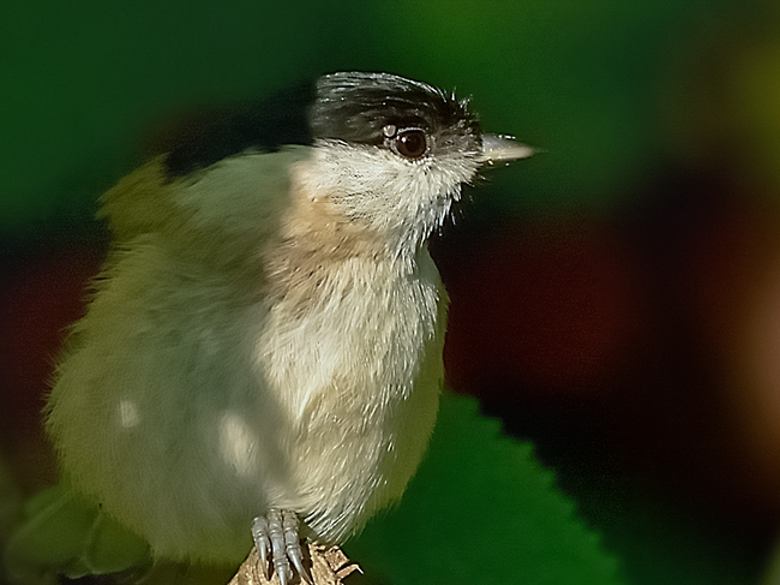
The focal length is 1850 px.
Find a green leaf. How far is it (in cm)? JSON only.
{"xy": [516, 557], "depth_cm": 29.2}
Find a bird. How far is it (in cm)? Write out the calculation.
Position in the image: (262, 333)
Opposite edges: (112, 571), (413, 83)
Apparent size = sqrt((413 - 112)**2 + (571 - 83)**2) = 573 px
Real size ~ 8.5 cm
Distance = focal length * real size / apparent size = 1850 * 8.5 / 573 = 27.4 cm
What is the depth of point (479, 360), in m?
0.311
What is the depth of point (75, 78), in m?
0.265
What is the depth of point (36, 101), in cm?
26.4
